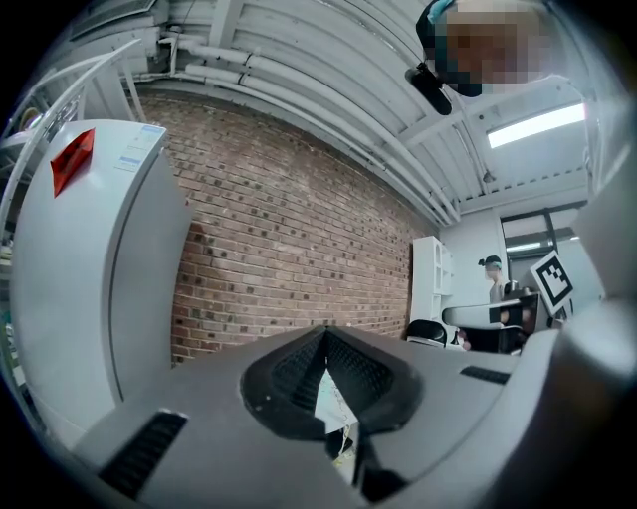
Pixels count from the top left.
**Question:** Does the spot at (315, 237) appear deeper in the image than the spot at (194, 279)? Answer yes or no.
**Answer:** Yes

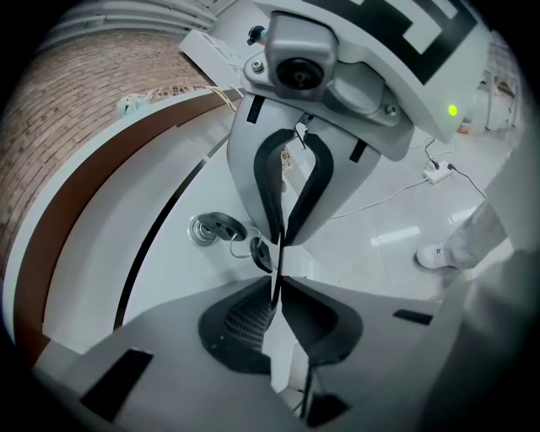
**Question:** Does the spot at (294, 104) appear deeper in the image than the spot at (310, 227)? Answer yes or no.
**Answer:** No

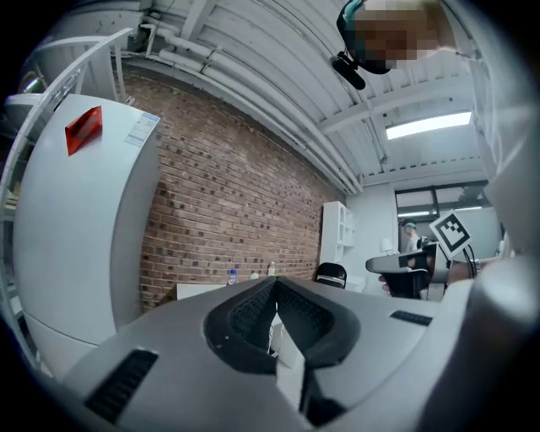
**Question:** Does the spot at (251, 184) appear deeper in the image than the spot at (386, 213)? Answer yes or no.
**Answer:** No

